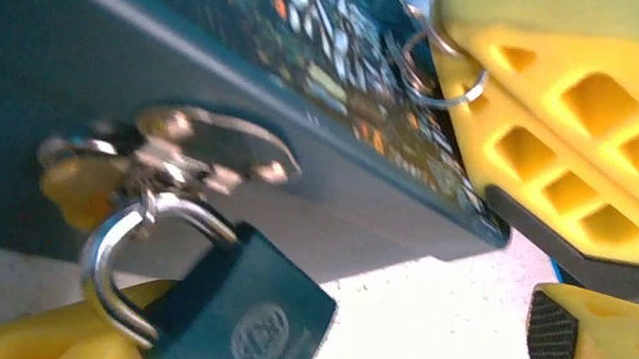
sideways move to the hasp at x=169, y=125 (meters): left: 0.02
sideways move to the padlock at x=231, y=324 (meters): left: 0.02
